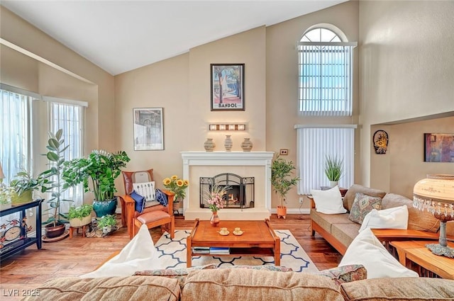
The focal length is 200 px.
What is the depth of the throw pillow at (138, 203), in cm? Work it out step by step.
Opposite edges: (133, 190), (141, 212)
Physical span: about 38.1 cm
Span in the image = sqrt((141 - 133)^2 + (212 - 190)^2) = 23 px
Depth = focal length * physical span / span in the image = 200 * 38.1 / 23 = 331.3 cm
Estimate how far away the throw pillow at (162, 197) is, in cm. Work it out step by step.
Opposite edges: (155, 190), (167, 204)
Physical span: about 32.8 cm
Span in the image = sqrt((167 - 155)^2 + (204 - 190)^2) = 18 px
Depth = focal length * physical span / span in the image = 200 * 32.8 / 18 = 364.4 cm
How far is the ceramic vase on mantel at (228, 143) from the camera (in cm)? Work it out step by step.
Opposite edges: (228, 134), (228, 151)
Physical span: about 34.4 cm
Span in the image = 151 - 134 = 17 px
Depth = focal length * physical span / span in the image = 200 * 34.4 / 17 = 404.7 cm
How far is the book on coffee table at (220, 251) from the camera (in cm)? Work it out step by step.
Opposite edges: (209, 250), (229, 251)
Physical span: about 23.7 cm
Span in the image = sqrt((229 - 209)^2 + (251 - 250)^2) = 20 px
Depth = focal length * physical span / span in the image = 200 * 23.7 / 20 = 237.0 cm
